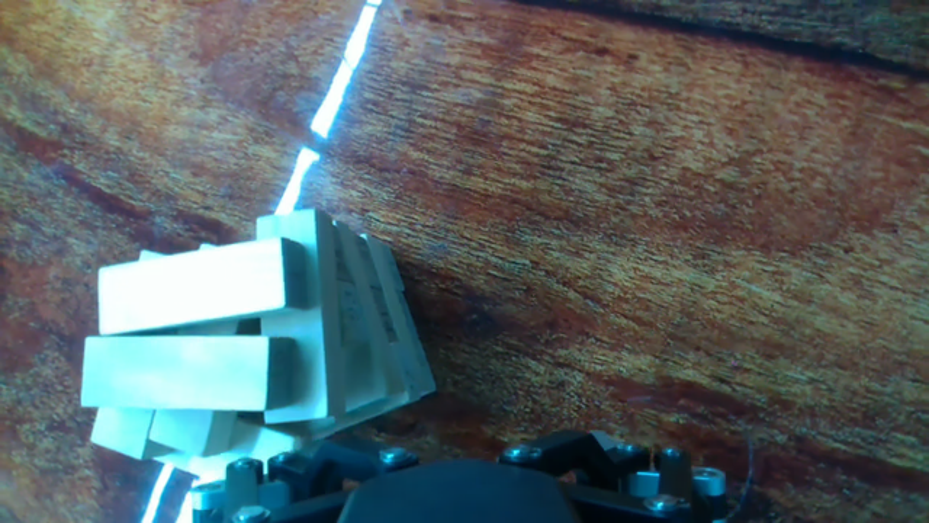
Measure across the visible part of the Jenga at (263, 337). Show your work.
Real size ≈ 13.1 cm
Edges: (81, 391), (403, 297)
Size in the image = √((403 − 81)² + (391 − 297)²) = 335 px
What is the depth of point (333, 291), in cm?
24.4
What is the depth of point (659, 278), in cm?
28.8
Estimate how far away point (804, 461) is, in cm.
26.1
